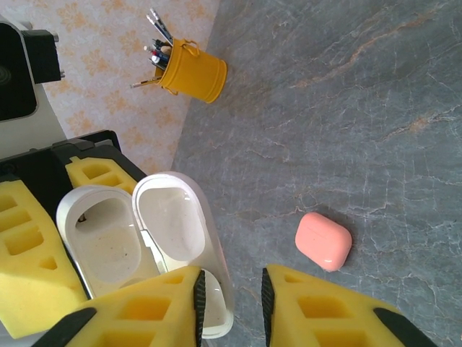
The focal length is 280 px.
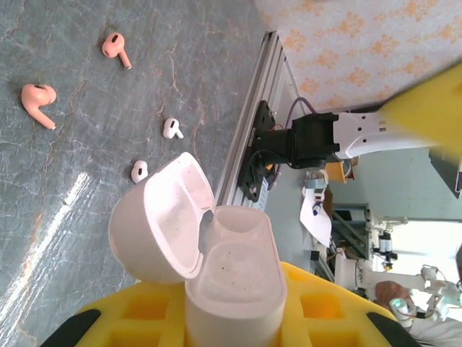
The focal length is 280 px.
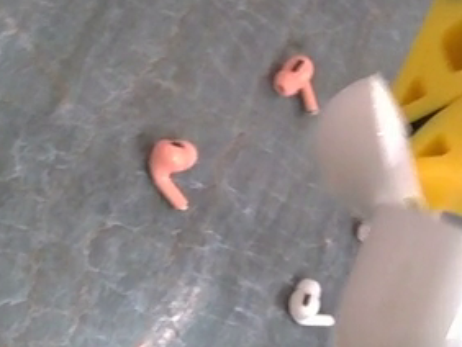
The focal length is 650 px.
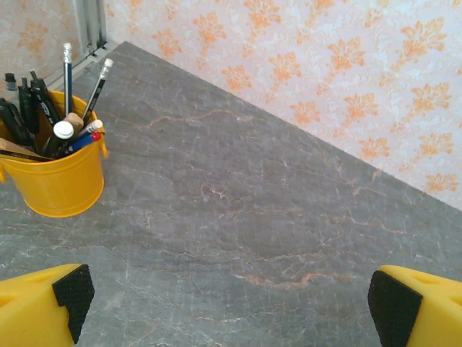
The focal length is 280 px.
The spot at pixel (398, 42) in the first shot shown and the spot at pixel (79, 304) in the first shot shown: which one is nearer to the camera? Should be the spot at pixel (79, 304) in the first shot shown.
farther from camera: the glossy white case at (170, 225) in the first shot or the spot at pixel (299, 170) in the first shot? The spot at pixel (299, 170) in the first shot is more distant.
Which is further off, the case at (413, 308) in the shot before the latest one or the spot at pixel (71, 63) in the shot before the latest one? That would be the spot at pixel (71, 63) in the shot before the latest one.
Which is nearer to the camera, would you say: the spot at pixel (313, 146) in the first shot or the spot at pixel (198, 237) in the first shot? The spot at pixel (198, 237) in the first shot, by the look of it.
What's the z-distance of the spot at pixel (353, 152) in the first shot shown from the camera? Close to 0.285 m.
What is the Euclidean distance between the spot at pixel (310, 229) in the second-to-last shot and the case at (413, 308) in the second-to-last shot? It comes to 0.257 m.
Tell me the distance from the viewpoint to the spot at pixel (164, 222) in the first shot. It's roughly 0.095 m from the lens.
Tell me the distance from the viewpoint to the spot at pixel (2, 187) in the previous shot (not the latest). About 0.248 m.
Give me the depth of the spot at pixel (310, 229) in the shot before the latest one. Approximately 0.345 m.
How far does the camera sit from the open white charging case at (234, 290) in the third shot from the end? Close to 0.058 m.
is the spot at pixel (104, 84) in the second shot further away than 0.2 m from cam Yes
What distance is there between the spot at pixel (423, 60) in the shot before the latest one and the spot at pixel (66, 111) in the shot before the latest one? roughly 0.170 m
